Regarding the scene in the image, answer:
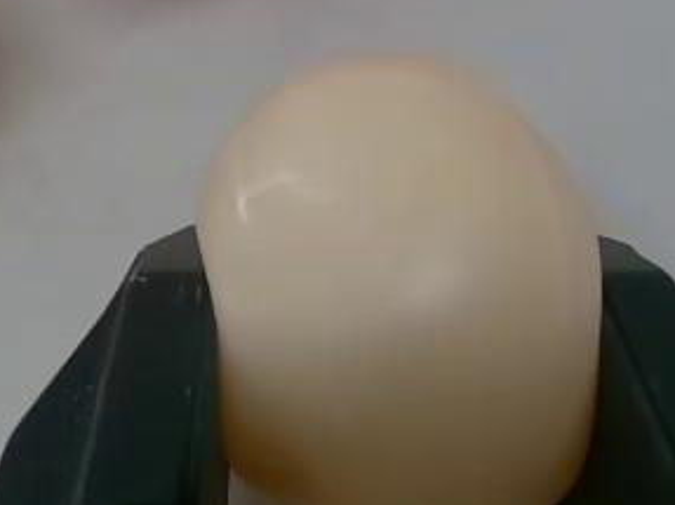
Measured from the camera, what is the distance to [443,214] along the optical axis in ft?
0.24

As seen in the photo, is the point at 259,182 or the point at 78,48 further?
the point at 78,48

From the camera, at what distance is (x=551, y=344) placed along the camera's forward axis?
0.07m

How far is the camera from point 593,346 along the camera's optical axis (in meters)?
0.07

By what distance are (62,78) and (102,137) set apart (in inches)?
0.50

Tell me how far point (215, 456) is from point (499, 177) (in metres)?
0.03

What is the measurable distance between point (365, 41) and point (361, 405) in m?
0.07

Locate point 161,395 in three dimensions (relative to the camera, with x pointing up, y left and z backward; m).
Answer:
(-0.010, 0.013, -0.067)

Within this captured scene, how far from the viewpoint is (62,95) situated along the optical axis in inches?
4.83

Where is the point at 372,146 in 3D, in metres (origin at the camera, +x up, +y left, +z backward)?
(0.009, -0.003, -0.075)

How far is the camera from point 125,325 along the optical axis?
7.5 cm

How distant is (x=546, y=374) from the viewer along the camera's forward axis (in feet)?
0.23

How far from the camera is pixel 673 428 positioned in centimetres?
6.6

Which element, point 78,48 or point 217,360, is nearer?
point 217,360

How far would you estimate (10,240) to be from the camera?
10.9 cm

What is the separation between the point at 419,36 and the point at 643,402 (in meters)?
0.08

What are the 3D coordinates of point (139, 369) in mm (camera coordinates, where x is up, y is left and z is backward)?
(-9, 15, -70)

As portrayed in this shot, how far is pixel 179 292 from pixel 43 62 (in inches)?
2.45

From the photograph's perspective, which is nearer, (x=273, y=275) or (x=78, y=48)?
(x=273, y=275)

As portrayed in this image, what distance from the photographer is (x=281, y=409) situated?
73mm

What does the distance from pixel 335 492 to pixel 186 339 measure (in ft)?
0.06
